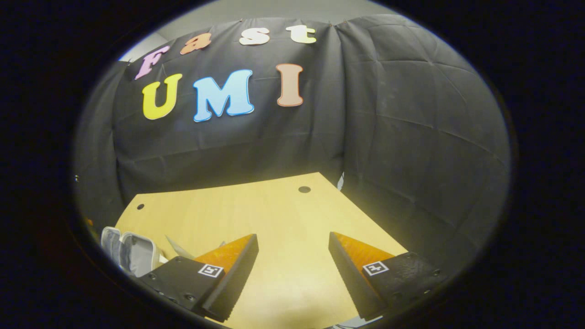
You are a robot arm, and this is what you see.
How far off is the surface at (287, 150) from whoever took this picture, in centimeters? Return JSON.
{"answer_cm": 82.2}

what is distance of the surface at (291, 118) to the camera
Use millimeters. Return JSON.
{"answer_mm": 771}

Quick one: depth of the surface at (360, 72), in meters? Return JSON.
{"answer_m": 0.562}

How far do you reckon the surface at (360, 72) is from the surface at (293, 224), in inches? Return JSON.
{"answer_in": 34.4}

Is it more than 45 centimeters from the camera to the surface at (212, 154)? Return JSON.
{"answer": true}

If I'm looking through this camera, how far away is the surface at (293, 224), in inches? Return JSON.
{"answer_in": 17.0}

